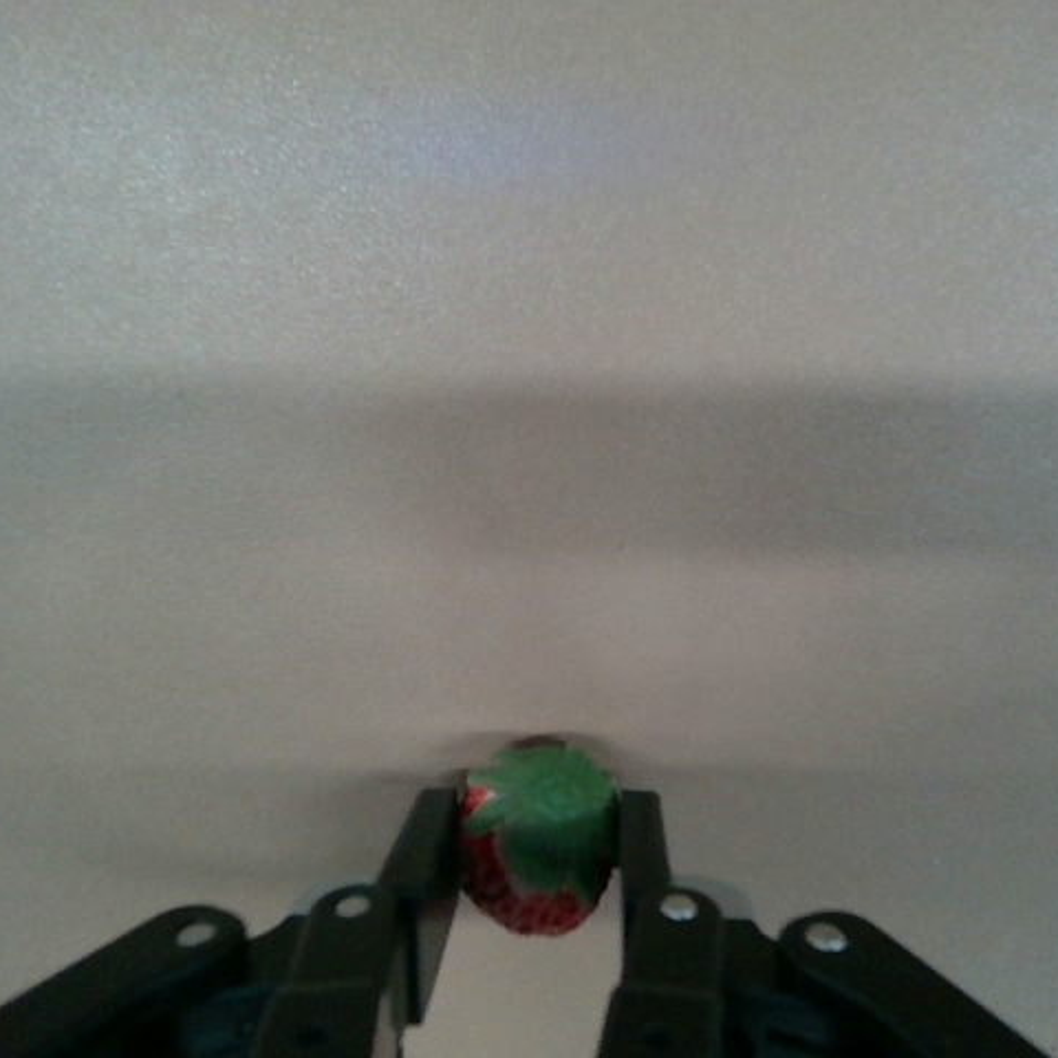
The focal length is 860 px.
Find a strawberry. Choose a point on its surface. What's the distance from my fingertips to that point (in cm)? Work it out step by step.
Where the fingertips would meet: pixel (542, 842), depth ≈ 16.4 cm
Strawberry: pixel (536, 810), depth ≈ 14.4 cm
Ahead = object depth - fingertip depth = 14.4 - 16.4 = -2.0 cm
Right of the fingertips ≈ 0.0 cm
Down from the fingertips ≈ -1.3 cm
Distance = √(ahead² + right² + down²) = √((-2.0)² + 0.0² + (-1.3)²) = 2.4 cm
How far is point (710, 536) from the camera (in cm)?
15.4
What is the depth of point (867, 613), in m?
0.16
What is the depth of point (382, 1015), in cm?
9.3
